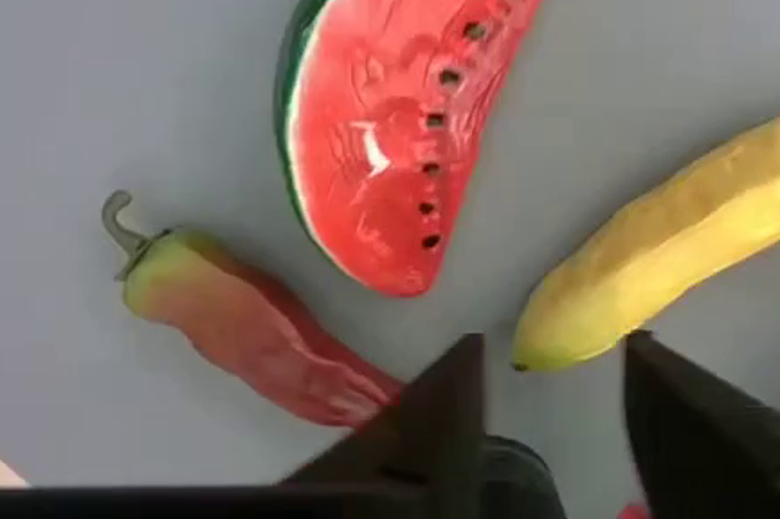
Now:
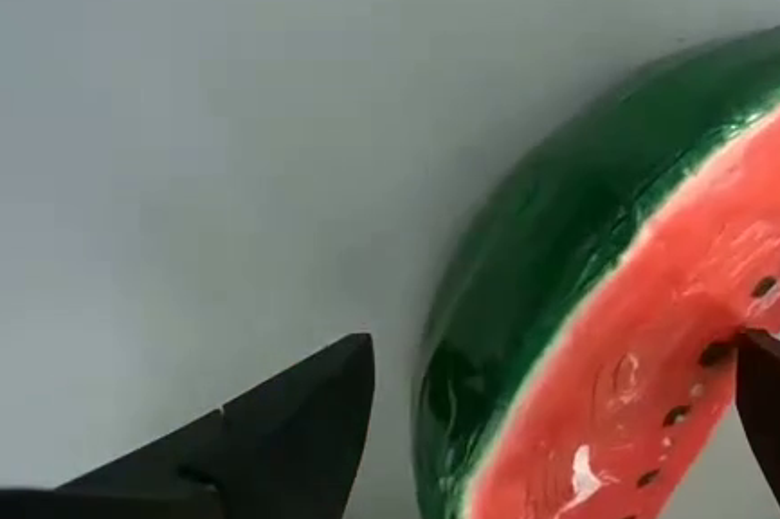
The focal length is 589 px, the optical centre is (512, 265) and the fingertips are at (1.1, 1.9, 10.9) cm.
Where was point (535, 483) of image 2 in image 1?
[336, 145]
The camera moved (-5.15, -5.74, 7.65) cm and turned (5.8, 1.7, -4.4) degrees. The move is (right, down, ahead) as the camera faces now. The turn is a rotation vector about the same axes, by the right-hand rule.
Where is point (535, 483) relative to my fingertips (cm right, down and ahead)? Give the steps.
Same point in image 1: (336, 145)
Lens distortion: small
Corrected for the turn = (336, 145) rotated by (-5.8, -1.7, 4.4) degrees = (327, 192)
Disparity in y = 192 − 483 = -291 px
Pixels from centre = 192 − 265 = -73 px
Depth = (focal length × move down − pixels from centre × move ahead) ÷ disparity = (589 × (-5.74) − (-73) × 7.65) ÷ (-291) = (-3380.86 − (-558.45)) ÷ (-291) = -2822.41 ÷ (-291) = 9.7 cm
Right of the camera = (x − centre x) × depth ÷ focal length = (535 − 512) × 9.7 ÷ 589 = 0.4 cm
Down from the camera = (y − centre y) × depth ÷ focal length = (483 − 265) × 9.7 ÷ 589 = 3.6 cm
Offset = (right, down, depth) − fingertips = (0.4, 3.6, 9.7) − (1.1, 1.9, 10.9) = (-0.7, 1.7, -1.2) cm
Between the fingers? maybe
